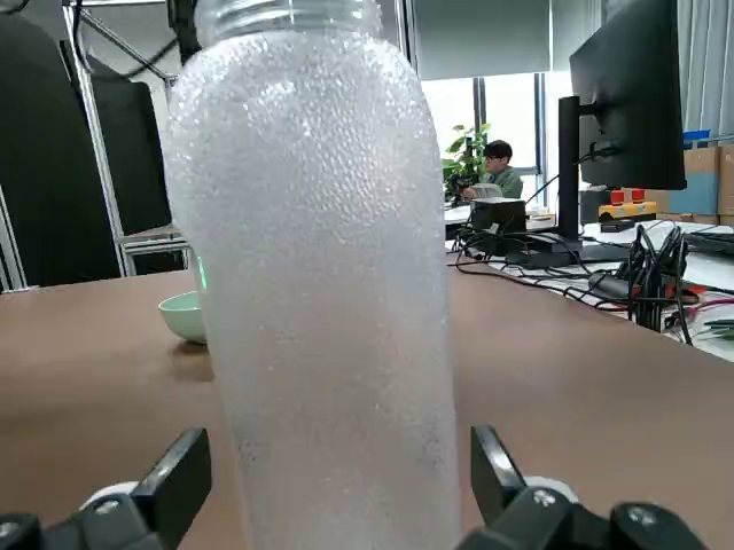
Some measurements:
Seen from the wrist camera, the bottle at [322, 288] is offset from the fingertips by 0.004 metres left.
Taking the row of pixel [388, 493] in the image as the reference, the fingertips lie above it.
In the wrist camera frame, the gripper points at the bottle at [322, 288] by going up.
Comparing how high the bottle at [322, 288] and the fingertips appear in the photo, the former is higher.
